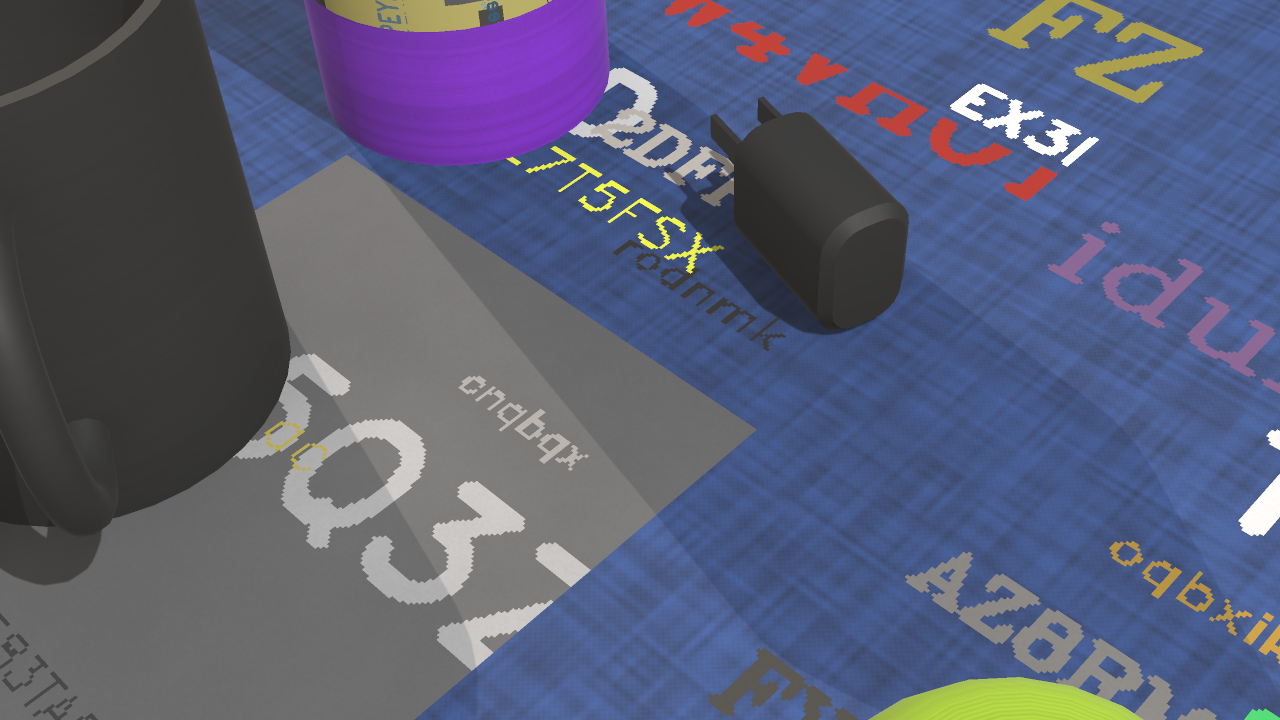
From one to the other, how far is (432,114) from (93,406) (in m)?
0.121

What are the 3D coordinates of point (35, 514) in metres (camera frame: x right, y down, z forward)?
(-0.122, 0.031, 0.322)

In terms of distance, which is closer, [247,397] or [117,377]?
[117,377]

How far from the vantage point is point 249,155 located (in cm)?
40.6

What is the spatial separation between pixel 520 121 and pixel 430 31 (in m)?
0.035

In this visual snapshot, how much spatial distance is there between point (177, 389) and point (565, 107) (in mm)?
133

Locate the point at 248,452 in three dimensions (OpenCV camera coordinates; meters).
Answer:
(-0.083, 0.020, 0.337)

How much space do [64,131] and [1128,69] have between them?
27.1cm

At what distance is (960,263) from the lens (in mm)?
368

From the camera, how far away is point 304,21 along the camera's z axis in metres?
0.447

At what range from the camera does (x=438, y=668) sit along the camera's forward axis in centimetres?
29.8

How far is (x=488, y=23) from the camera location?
372 millimetres

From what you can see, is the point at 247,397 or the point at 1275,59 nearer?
the point at 247,397

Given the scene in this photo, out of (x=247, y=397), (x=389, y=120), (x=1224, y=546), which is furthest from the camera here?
(x=389, y=120)

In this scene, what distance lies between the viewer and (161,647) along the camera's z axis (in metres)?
0.304

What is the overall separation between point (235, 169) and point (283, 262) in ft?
0.207

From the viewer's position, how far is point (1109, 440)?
329 millimetres

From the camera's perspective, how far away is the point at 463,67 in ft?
1.242

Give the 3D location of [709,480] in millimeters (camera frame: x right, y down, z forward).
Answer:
(14, 25, 326)

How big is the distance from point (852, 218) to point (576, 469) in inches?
3.04

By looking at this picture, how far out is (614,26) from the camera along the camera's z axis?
0.439 meters

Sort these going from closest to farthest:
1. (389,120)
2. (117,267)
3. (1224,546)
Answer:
(117,267)
(1224,546)
(389,120)

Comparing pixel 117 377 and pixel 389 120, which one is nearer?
pixel 117 377
